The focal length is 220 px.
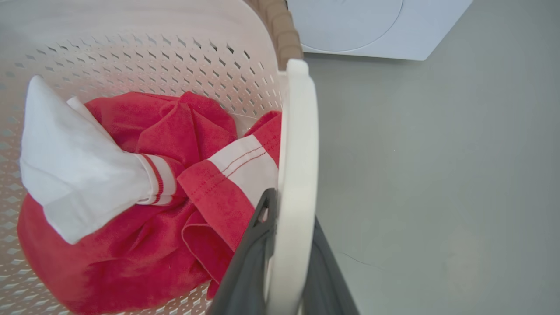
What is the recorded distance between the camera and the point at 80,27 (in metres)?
0.13

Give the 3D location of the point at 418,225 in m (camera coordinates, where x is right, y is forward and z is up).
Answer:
(0.131, 0.203, -0.064)

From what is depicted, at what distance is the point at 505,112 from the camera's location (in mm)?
201

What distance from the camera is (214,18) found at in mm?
111

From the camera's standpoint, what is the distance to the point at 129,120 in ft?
0.60

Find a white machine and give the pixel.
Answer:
(420, 30)

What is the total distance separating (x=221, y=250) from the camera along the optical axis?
0.472 ft

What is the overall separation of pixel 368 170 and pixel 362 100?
7.3 cm

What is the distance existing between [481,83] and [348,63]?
133 mm

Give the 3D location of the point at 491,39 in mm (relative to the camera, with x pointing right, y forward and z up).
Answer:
(220, 212, 124)

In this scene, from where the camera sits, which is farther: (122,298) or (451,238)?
(451,238)

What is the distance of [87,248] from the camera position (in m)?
0.13

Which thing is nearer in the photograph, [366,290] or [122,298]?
[122,298]

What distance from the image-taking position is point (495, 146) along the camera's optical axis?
0.20 metres

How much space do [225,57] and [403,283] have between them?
24.4cm

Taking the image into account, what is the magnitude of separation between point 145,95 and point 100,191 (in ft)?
0.33

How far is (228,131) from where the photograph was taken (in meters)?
0.18
